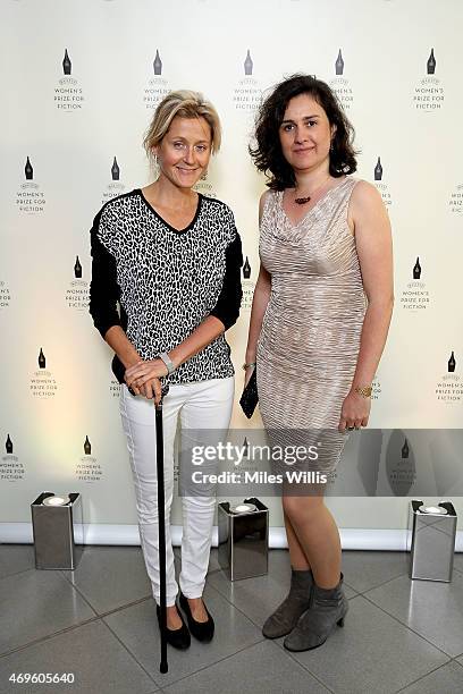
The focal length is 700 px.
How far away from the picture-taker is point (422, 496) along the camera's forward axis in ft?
8.77

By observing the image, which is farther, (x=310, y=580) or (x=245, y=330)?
(x=245, y=330)

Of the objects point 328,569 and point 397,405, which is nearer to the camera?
point 328,569

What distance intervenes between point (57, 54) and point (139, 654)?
1.90 meters

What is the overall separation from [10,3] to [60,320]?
1052mm

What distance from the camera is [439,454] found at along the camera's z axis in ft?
8.57

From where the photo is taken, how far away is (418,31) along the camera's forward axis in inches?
89.2

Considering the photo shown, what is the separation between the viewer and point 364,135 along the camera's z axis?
7.68ft

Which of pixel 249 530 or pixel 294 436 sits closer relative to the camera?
pixel 294 436

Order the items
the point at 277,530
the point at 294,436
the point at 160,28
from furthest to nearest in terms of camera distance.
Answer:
the point at 277,530
the point at 160,28
the point at 294,436

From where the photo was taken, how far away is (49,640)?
2109mm

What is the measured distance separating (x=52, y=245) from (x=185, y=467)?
954 mm

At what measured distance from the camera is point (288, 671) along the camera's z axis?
6.46ft

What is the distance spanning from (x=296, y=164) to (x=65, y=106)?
0.96 meters

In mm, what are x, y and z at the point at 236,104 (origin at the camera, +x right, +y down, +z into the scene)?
(17, -807, 2336)

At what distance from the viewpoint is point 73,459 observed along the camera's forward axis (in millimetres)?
2664

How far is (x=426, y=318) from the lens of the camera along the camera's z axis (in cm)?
250

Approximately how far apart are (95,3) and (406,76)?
1036 millimetres

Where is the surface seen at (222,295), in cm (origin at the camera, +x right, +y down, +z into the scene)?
(-2, -14, 195)

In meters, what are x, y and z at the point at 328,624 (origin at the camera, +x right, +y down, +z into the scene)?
(0.29, 0.82, 2.07)

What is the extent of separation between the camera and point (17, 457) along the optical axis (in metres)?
2.67

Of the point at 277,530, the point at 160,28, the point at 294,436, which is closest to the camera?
the point at 294,436

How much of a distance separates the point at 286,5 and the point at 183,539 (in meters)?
1.72
